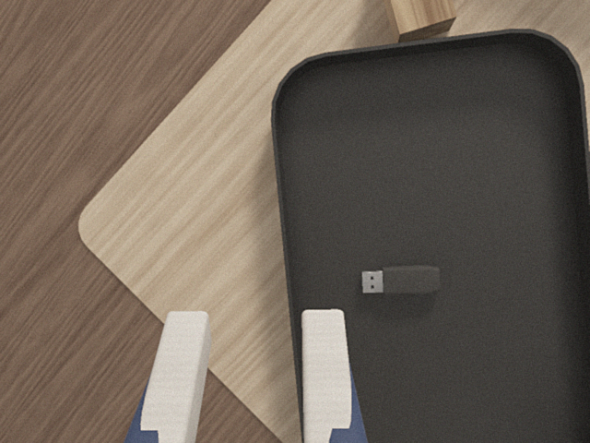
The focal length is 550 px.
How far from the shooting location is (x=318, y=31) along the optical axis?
1.081 feet

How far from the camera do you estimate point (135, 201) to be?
13.61 inches

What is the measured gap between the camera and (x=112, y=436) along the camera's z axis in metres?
0.354

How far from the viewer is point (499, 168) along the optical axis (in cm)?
31.8

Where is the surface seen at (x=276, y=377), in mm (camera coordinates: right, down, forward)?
(-12, 96, 340)

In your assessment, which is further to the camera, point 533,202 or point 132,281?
point 132,281

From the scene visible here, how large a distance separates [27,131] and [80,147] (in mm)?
37

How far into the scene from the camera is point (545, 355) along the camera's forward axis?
1.046 ft

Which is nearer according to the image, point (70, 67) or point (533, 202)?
point (533, 202)

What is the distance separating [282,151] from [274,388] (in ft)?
0.474

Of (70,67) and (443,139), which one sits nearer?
(443,139)

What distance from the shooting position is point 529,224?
31.7 cm

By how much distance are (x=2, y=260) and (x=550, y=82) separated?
353 millimetres

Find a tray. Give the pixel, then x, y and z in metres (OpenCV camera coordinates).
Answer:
(454, 201), at (0.093, -0.012, 0.321)

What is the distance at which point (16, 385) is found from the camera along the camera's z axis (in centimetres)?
36.0

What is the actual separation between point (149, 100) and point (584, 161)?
0.831 ft

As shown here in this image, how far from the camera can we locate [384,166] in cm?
32.5

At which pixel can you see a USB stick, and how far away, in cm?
(402, 281), 31.7 cm

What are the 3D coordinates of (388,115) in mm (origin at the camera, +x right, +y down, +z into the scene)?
(55, -62, 324)
